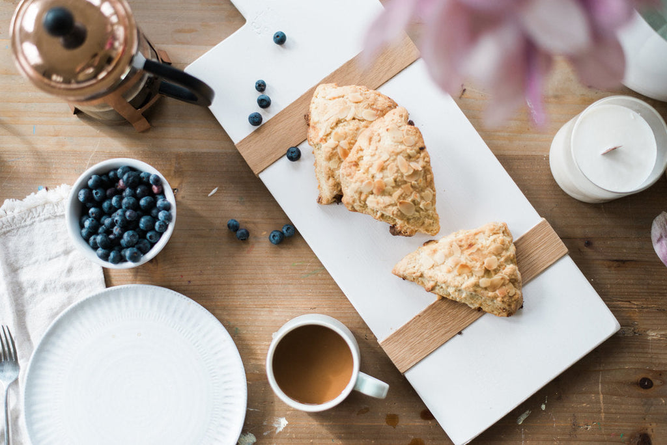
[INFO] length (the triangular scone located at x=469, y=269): 11.6 centimeters
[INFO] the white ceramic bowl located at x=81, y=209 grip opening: 10.4 centimeters
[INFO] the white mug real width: 9.4 centimeters
